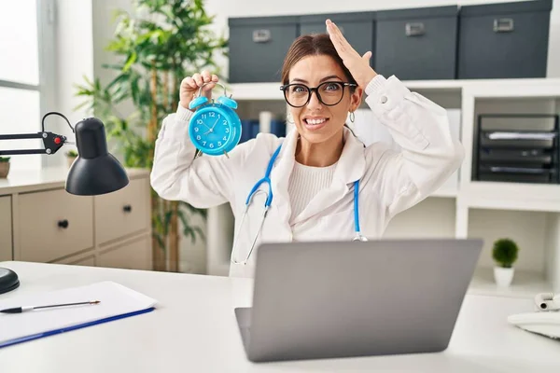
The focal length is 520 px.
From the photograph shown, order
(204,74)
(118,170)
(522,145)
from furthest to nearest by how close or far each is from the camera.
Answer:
(522,145) > (204,74) > (118,170)

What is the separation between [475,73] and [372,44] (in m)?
0.46

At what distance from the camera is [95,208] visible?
219 cm

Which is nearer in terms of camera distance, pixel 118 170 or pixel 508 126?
pixel 118 170

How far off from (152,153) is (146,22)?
0.67m

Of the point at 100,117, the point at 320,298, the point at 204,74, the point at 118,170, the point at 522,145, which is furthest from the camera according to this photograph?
the point at 100,117

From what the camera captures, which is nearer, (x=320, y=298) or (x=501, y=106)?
(x=320, y=298)

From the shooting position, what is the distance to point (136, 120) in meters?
3.10

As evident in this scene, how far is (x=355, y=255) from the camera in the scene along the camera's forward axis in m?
0.66

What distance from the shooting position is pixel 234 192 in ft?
5.09

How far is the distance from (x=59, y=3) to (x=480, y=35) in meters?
2.18

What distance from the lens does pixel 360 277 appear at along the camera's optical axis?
26.9 inches

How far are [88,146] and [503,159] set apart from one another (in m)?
1.85

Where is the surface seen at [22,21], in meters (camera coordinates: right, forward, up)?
(-1.31, 2.64, 0.84)

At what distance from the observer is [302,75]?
56.4 inches

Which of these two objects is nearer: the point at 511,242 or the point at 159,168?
the point at 159,168

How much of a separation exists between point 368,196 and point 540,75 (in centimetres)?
120

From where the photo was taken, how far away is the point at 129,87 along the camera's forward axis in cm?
273

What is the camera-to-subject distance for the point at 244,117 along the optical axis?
2752 mm

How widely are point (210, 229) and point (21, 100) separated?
1163 millimetres

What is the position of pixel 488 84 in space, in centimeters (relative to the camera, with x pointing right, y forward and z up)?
(88, 219, 43)

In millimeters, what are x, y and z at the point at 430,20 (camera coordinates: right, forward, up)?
(648, 2227, 716)

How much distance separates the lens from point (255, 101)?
2766mm
